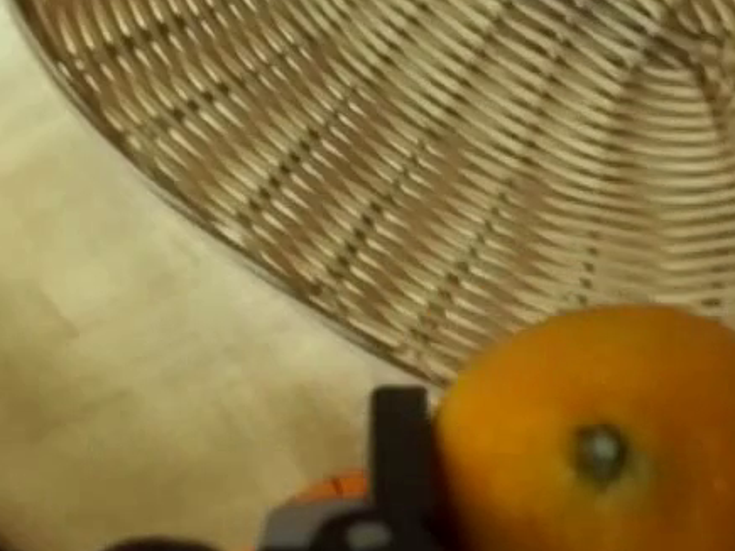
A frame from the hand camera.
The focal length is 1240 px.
Question: What's the camera's distance to the point at 402,477 (inches)?
Answer: 5.4 inches

Question: Please tell me the depth of the orange fruit at 649,533 as seen from the camera. (in inches)
Answer: 5.4 inches

Question: How far away does the point at 105,176 sit from the point where this was shot (inches)?
Answer: 14.4 inches

Question: what's the real distance the point at 359,369 to the orange fruit at 649,533
(in inches)
Answer: 8.8 inches

